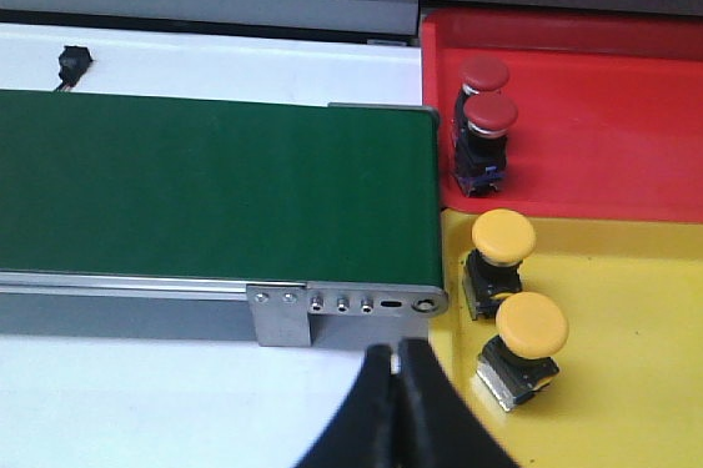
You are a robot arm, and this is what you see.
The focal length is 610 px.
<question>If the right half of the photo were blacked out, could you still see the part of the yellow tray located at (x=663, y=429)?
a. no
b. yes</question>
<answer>a</answer>
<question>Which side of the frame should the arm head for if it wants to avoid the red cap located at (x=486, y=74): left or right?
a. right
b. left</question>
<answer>b</answer>
